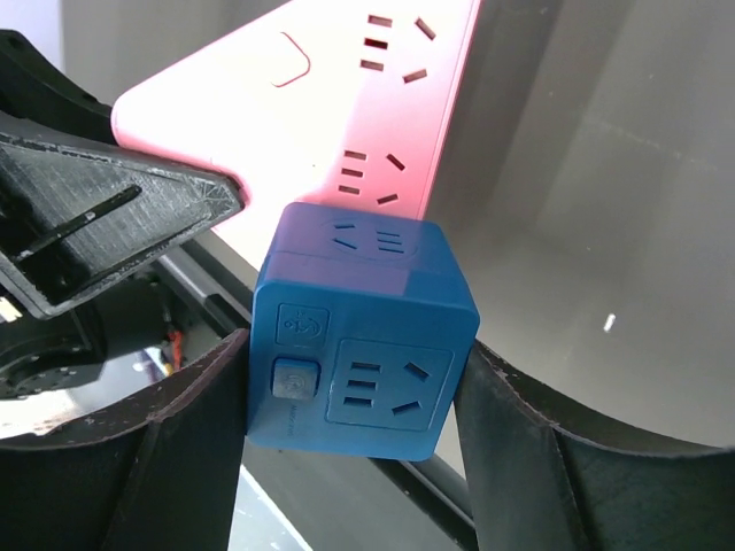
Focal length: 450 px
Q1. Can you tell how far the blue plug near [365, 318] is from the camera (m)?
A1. roughly 0.114m

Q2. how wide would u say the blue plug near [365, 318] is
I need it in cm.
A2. roughly 5.7cm

